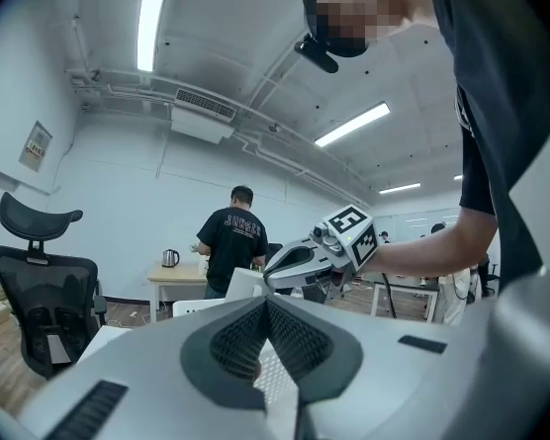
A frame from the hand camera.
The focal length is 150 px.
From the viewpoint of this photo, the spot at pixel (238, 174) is 115.3 in away.
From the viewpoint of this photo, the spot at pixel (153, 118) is 72.1 in away.
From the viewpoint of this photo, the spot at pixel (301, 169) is 128.6 in away.
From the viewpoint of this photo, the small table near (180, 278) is 49.1 in away.
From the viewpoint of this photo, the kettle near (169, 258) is 63.8 in away.
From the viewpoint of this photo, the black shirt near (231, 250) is 40.8 in away.
